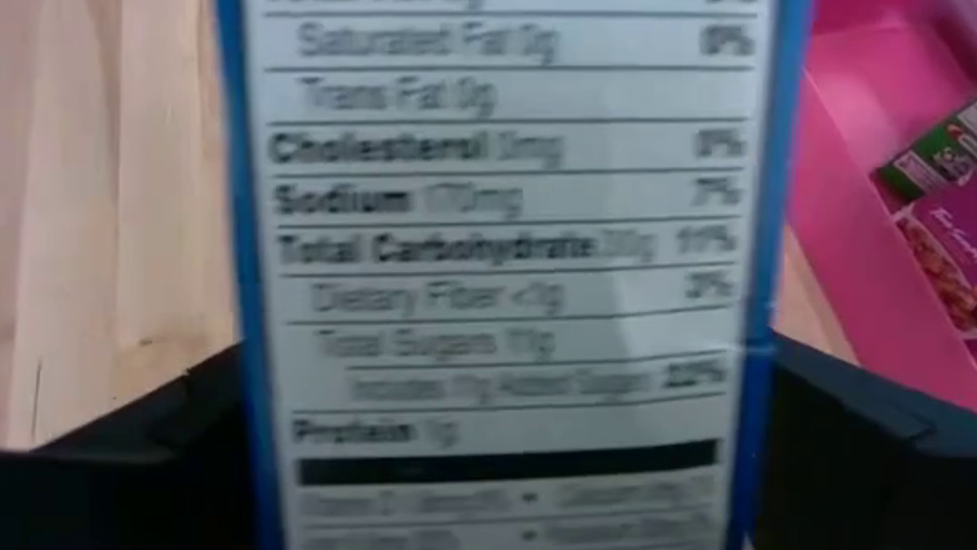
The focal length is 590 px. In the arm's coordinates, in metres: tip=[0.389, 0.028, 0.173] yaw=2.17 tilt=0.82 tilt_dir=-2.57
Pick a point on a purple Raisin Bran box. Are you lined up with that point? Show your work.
Purple Raisin Bran box: at (970, 225)
Where the gripper would land if lowered straight down: (518, 328)
Gap right in the picture ~ 0.221 m
Gap up in the picture ~ 0.084 m
Picture right, in the arm's axes = (cos(yaw), sin(yaw)) = (cos(2.17), sin(2.17)) = (-0.564, 0.826)
Picture up, in the arm's axes = (-sin(yaw), cos(yaw)) = (-0.826, -0.564)
Move = gap right * picture right + gap up * picture up = 0.221 * (-0.564, 0.826) + 0.084 * (-0.826, -0.564) = (-0.194, 0.135) m
New position = tip + move = (0.389, 0.028) + (-0.194, 0.135) = (0.195, 0.163) m
Distance to move = sqrt((-0.194)**2 + 0.135**2) = 0.236 m
Lined up (within 0.02 m)? 0.236 >= 0.02, so no
